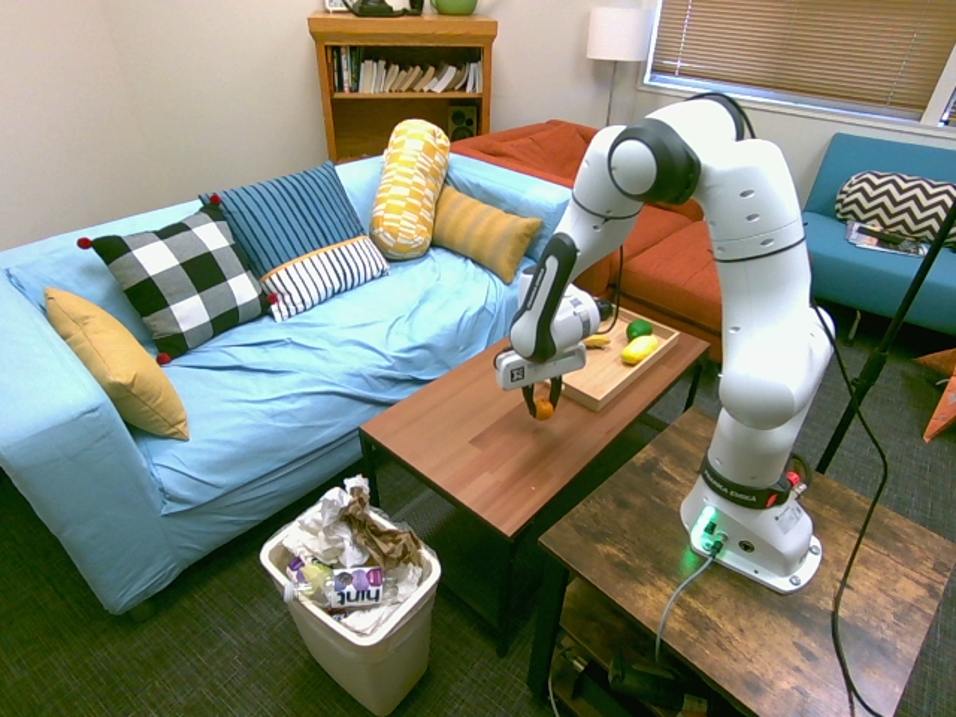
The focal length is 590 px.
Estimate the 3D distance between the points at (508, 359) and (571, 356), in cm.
14.3
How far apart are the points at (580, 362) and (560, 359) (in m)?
0.048
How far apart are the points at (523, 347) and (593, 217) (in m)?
0.262
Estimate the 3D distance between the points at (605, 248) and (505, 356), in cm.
34.7
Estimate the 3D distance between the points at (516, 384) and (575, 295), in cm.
24.2
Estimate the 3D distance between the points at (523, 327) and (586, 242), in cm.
19.5
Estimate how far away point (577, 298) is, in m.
1.084
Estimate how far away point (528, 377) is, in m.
1.232
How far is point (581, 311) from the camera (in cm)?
107.0
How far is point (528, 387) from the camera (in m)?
1.254
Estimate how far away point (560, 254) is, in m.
0.941
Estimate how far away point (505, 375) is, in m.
1.209
